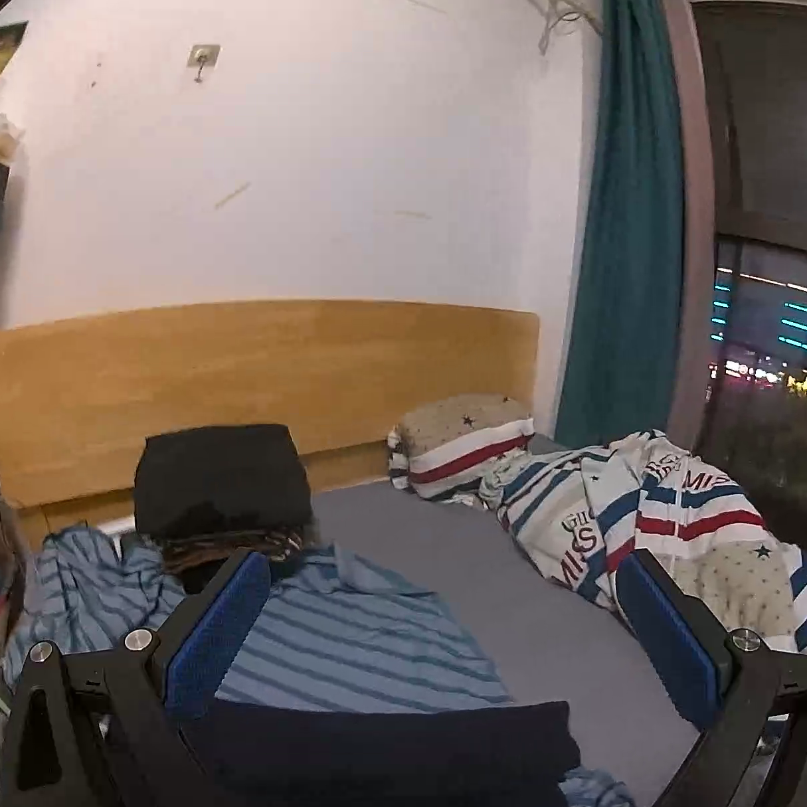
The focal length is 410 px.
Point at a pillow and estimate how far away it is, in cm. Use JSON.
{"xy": [446, 443], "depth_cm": 96.9}
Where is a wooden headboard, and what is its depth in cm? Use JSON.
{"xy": [128, 395], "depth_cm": 63.3}
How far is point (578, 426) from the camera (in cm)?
125.6
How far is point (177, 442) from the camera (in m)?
0.623
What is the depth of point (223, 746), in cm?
33.2
